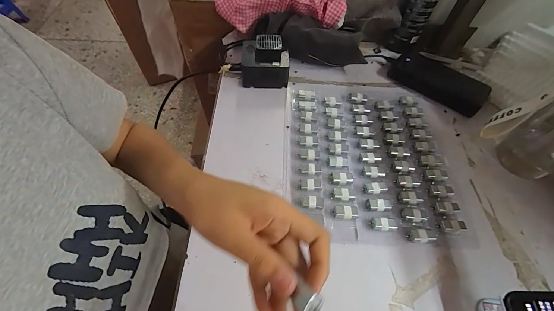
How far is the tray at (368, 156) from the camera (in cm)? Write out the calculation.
Edges: (289, 189), (454, 189)
Real span ≈ 23.6 cm
Span in pixels = 454 - 289 = 165 px
Focal length ≈ 260 px
Distance from the camera = focal length × real span / span in pixels = 260 × 23.6 / 165 = 37.2 cm
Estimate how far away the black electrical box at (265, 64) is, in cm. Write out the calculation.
Edges: (265, 34), (265, 88)
Real span ≈ 9.3 cm
Span in pixels = 88 - 34 = 54 px
Distance from the camera = focal length × real span / span in pixels = 260 × 9.3 / 54 = 44.8 cm
